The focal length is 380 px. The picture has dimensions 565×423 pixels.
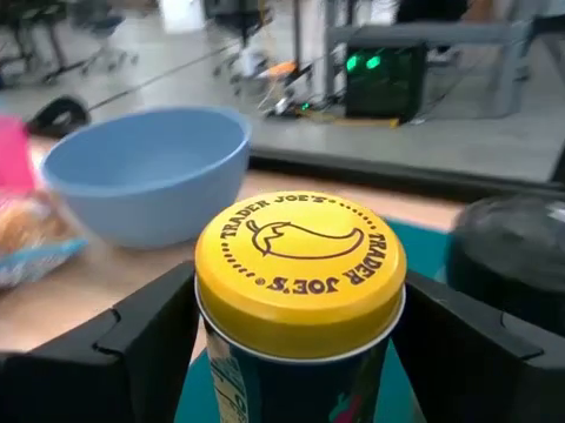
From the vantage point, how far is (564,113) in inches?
103.26

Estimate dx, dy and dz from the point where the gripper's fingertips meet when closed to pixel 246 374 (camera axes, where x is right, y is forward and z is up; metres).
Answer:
(-0.011, -0.029, -0.015)

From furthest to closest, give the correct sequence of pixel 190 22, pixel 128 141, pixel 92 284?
pixel 190 22 → pixel 128 141 → pixel 92 284

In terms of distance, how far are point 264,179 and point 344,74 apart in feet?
8.713

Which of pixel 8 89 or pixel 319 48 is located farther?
pixel 8 89

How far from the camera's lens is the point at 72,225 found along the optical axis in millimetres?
317

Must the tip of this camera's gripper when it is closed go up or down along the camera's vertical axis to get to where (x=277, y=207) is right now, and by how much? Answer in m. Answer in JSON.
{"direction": "up", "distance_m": 0.020}

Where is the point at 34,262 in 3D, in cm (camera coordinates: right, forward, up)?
(-16.0, 23.7, -3.3)

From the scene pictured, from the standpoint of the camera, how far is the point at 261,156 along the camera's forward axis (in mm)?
373

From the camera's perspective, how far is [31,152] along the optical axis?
45.3cm

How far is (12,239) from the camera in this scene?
0.763 ft

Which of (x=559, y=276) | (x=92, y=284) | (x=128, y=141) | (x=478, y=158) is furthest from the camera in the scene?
(x=478, y=158)

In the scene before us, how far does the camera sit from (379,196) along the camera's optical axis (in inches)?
13.10

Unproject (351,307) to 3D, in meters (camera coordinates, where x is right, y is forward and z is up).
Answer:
(0.012, 0.070, -0.017)

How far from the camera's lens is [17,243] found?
0.233 metres

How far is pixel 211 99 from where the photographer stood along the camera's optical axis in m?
3.390

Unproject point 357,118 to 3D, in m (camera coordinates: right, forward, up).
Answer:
(0.542, 2.855, 0.685)

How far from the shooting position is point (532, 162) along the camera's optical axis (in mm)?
2121

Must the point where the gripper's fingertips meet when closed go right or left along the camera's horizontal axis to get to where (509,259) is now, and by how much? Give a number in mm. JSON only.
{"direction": "right", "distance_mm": 57}

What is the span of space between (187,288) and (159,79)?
14.591ft

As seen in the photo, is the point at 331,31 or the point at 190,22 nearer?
the point at 331,31

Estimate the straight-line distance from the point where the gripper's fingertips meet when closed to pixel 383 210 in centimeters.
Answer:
22.0

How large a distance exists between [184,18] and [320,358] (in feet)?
18.980

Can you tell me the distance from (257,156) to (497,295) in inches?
11.55

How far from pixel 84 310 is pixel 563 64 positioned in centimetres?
437.4

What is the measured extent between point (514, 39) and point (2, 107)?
4.403 meters
